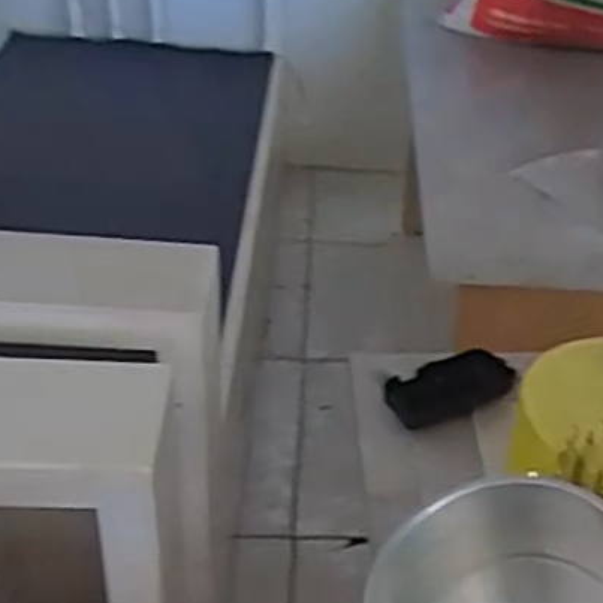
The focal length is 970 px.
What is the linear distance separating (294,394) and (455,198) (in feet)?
1.649

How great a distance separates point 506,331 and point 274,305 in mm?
755

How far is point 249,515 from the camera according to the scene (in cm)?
134.9

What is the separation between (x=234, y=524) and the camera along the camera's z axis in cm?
134.7

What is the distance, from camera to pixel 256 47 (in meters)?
1.971

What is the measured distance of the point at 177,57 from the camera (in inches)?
79.29

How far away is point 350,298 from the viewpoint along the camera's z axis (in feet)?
5.718

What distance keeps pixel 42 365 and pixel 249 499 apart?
0.692 meters

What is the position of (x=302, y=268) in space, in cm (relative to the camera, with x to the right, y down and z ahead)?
(0.7, -5.8, 179.8)

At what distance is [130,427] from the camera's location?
2.208ft

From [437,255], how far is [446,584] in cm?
63.8

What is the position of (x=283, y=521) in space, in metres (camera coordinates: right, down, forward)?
(-0.024, 0.305, 1.342)

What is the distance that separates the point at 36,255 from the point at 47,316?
105mm

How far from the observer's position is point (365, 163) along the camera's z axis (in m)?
2.156

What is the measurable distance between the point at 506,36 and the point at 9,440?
1.166 m

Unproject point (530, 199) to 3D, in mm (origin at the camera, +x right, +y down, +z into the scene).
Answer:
(272, -121, 1139)

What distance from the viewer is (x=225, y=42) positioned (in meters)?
1.988

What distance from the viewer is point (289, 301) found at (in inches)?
68.77
